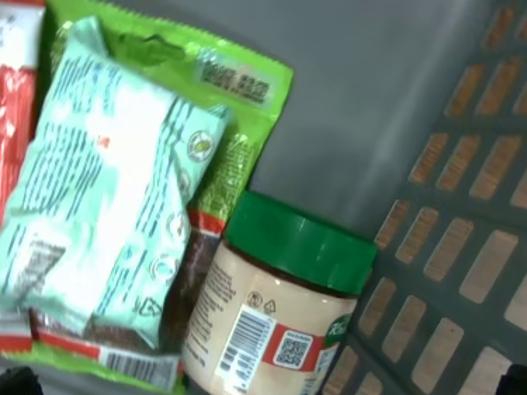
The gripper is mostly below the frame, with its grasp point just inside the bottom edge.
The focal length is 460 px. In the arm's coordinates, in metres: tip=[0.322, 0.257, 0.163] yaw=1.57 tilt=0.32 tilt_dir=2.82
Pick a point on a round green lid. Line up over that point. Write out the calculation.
Round green lid: at (288, 239)
Going straight down, the gripper lands at: (246, 282)
Offset right in the image ~ 0.016 m
Offset up in the image ~ 0.017 m
Image right, in the arm's axes = (cos(yaw), sin(yaw)) = (cos(1.57), sin(1.57)) = (0.001, 1.000)
Image up, in the arm's axes = (-sin(yaw), cos(yaw)) = (-1.000, 0.001)
Move = offset right * image right + offset up * image up = 0.016 * (0.001, 1.000) + 0.017 * (-1.000, 0.001) = (-0.017, 0.016) m
New position = tip + move = (0.322, 0.257) + (-0.017, 0.016) = (0.305, 0.273) m
Distance to move = sqrt((-0.017)**2 + 0.016**2) = 0.023 m
Lined up before the move (within 0.02 m)? 0.023 >= 0.02, so no
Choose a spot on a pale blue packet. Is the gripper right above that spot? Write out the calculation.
Pale blue packet: at (82, 262)
Going straight down, the gripper lands at: (246, 282)
Offset right in the image ~ -0.065 m
Offset up in the image ~ 0.005 m
Image right, in the arm's axes = (cos(yaw), sin(yaw)) = (cos(1.57), sin(1.57)) = (0.001, 1.000)
Image up, in the arm's axes = (-sin(yaw), cos(yaw)) = (-1.000, 0.001)
Move = offset right * image right + offset up * image up = -0.065 * (0.001, 1.000) + 0.005 * (-1.000, 0.001) = (-0.005, -0.065) m
New position = tip + move = (0.322, 0.257) + (-0.005, -0.065) = (0.317, 0.192) m
Distance to move = sqrt((-0.005)**2 + (-0.065)**2) = 0.065 m
Lined up (within 0.02 m)? 0.065 >= 0.02, so no
